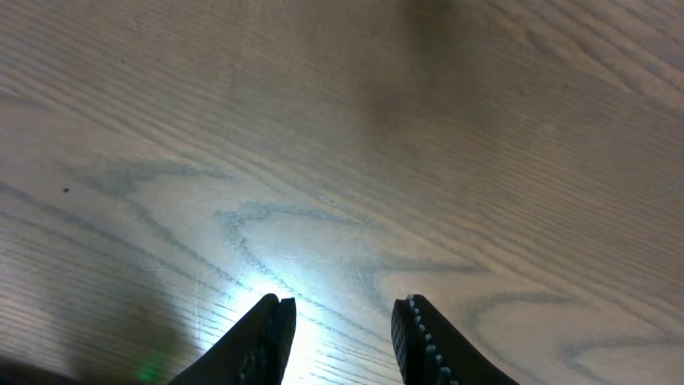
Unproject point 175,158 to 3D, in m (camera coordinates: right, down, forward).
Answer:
(-0.128, -0.026, 0.262)

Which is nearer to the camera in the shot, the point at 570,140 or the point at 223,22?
the point at 223,22

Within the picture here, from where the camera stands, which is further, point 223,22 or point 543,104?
point 543,104

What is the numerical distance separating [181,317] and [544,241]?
30.2 centimetres

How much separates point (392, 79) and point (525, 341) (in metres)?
0.246

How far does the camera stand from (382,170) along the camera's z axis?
0.274m

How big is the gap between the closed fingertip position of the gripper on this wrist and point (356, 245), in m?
0.182

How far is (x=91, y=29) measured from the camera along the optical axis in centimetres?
25.1

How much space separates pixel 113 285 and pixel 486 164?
1.012 feet

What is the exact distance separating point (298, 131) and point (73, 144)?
0.550 feet

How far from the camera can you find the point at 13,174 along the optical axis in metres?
0.254

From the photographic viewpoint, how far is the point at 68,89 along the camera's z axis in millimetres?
253

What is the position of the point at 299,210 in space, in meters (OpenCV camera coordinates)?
(-0.035, 0.013, 0.271)

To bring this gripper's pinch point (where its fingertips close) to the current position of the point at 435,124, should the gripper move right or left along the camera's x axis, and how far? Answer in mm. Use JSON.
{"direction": "right", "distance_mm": 73}

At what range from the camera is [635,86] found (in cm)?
28.4

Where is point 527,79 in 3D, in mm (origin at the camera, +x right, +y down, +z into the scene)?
(147, -91, 277)

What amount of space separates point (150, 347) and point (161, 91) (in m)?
0.198

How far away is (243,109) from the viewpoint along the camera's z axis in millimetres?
263

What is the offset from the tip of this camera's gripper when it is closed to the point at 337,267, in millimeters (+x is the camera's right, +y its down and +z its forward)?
(-5, 26, 182)

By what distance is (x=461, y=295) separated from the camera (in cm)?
28.7

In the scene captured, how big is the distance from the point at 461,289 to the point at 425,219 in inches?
2.61

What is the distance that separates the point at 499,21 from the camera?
10.72 inches

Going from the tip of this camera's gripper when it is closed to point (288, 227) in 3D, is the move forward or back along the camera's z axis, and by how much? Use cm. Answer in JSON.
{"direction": "forward", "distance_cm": 17.7}

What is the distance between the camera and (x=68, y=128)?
254 millimetres
